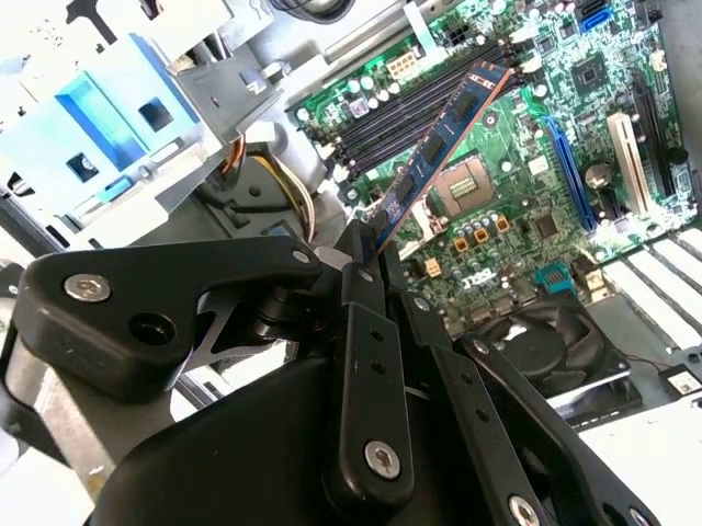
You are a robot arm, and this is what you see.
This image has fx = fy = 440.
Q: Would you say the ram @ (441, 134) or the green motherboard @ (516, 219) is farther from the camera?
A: green motherboard
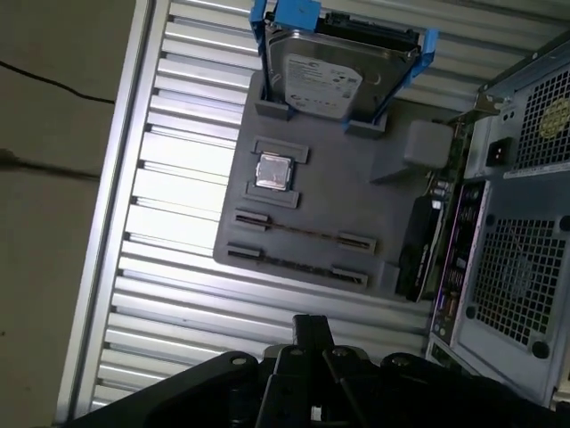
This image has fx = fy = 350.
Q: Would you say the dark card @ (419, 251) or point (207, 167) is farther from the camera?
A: point (207, 167)
